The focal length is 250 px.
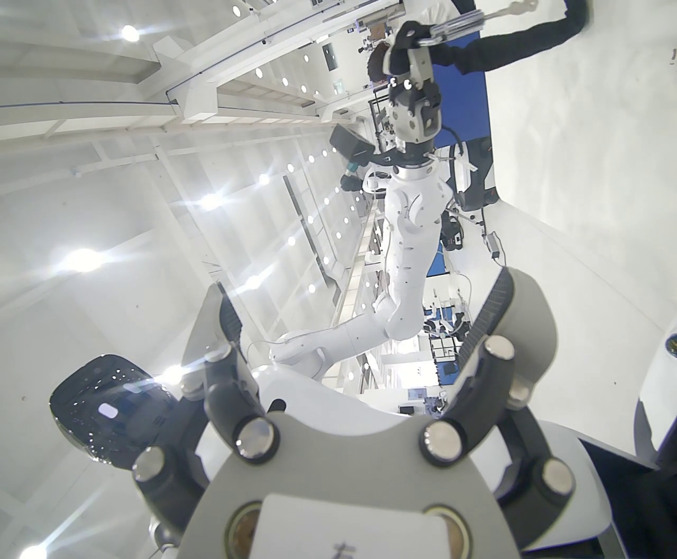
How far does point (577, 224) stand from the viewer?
0.344 meters

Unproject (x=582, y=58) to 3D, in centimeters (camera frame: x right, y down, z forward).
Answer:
(27.1, -24.0, 26.3)

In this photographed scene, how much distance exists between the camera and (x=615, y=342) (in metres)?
1.040

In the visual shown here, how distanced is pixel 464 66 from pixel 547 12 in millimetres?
162

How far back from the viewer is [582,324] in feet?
4.190

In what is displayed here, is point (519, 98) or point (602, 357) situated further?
point (602, 357)

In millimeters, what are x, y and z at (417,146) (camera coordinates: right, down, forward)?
(105, -173, 359)

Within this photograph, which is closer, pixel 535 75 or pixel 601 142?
pixel 601 142

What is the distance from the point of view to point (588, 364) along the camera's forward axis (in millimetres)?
1264

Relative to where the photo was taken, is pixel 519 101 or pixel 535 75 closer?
pixel 535 75

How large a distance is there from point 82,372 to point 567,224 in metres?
0.990

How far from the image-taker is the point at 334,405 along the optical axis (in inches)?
17.40

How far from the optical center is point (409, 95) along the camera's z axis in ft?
1.013

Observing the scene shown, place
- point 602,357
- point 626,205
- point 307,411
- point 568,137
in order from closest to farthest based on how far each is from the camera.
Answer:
1. point 626,205
2. point 568,137
3. point 307,411
4. point 602,357

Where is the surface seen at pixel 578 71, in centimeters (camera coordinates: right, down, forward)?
(27.7, -23.5, 27.8)

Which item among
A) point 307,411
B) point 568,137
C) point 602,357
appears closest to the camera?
point 568,137

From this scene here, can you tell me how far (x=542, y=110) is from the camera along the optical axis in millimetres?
377

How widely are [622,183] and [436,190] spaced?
22.7 cm

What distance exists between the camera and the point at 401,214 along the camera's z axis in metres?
0.457

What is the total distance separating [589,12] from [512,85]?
0.246 metres

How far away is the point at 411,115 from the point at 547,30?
168 millimetres

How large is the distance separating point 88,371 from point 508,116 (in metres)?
1.070

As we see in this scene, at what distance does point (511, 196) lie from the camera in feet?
1.825
